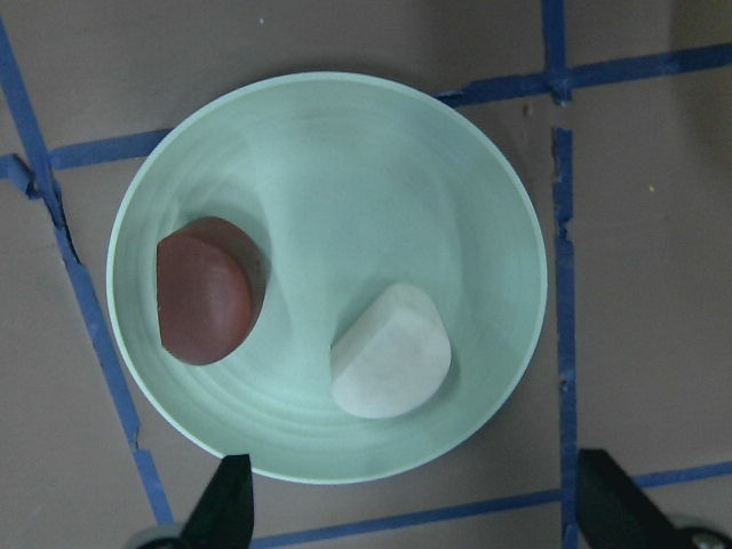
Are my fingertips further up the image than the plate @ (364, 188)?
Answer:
no
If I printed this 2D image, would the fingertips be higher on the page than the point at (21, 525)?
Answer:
yes
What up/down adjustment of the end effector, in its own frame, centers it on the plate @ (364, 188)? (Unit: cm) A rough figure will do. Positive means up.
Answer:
9
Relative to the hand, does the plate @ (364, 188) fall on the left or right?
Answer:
left
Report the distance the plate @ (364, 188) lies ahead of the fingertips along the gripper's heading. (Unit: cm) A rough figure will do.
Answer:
10
